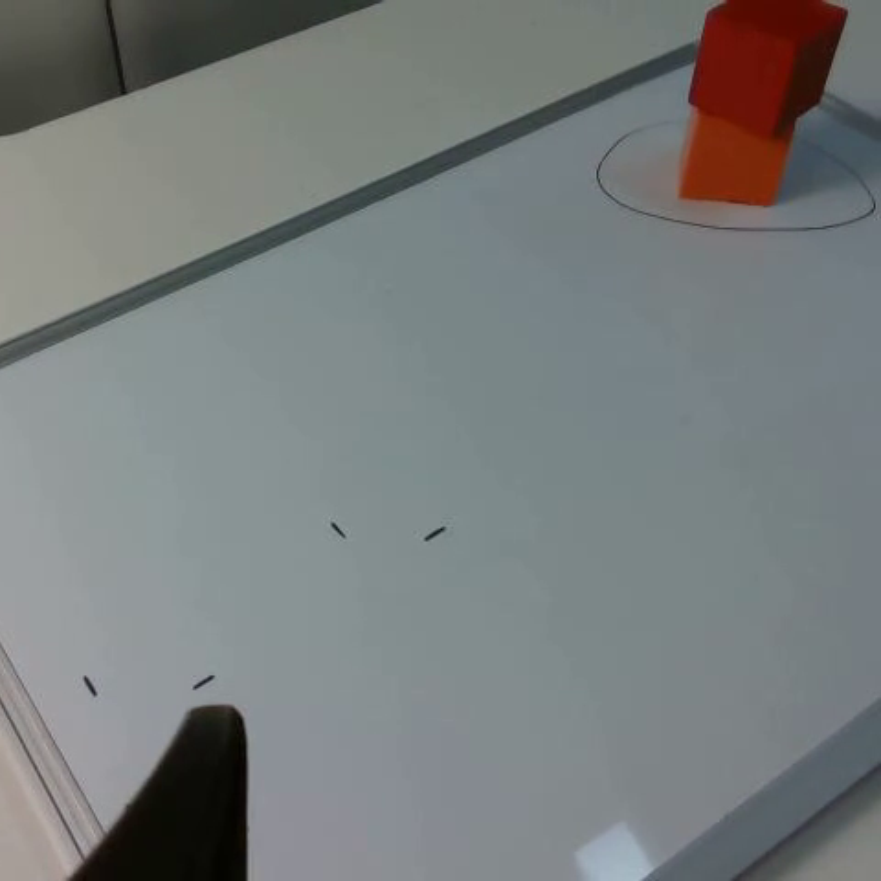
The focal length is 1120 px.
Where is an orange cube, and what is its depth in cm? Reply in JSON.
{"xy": [731, 164], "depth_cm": 61.0}
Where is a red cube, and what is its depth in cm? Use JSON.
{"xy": [768, 50], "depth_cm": 55.6}
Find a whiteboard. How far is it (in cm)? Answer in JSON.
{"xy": [479, 481], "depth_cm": 50.4}
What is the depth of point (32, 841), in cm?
40.7
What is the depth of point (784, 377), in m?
0.54
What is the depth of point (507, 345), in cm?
56.3
